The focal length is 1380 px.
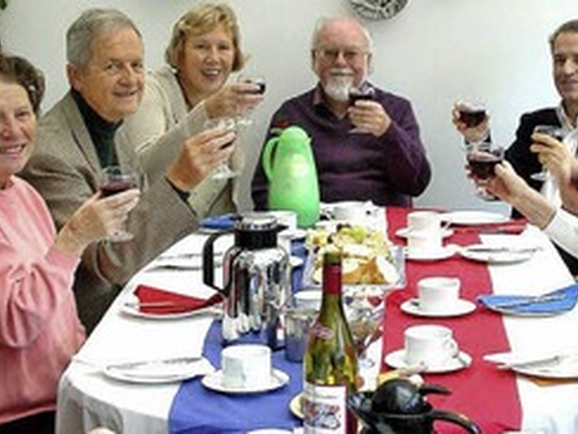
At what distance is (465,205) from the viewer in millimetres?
5606

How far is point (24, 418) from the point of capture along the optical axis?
2665mm

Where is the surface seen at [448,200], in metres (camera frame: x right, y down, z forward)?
(0.65, -0.07, 5.60)

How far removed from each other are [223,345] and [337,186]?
240cm

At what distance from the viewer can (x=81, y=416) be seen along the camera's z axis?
2.17m

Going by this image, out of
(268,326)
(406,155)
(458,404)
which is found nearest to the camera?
(458,404)

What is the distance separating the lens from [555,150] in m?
2.77

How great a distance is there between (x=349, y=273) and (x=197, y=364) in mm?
474

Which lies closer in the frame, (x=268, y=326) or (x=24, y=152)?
(x=268, y=326)

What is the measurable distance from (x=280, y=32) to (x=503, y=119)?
952 mm

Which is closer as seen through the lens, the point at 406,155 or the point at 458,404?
the point at 458,404

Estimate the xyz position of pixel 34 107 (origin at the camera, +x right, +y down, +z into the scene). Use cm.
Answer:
(-55, -24, 302)

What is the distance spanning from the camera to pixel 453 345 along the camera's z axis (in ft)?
7.34

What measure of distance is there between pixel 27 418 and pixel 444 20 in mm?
3185

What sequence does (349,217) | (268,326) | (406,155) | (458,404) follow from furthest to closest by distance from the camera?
(406,155) > (349,217) > (268,326) > (458,404)

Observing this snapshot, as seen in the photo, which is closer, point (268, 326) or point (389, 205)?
point (268, 326)

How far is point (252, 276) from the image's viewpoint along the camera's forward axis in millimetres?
2414

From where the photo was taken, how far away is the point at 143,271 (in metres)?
3.13

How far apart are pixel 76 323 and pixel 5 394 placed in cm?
25

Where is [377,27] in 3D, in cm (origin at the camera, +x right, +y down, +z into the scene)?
(35, -75, 543)

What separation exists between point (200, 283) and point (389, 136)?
1840 mm

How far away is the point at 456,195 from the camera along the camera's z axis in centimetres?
561

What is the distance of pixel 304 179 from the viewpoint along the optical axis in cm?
373
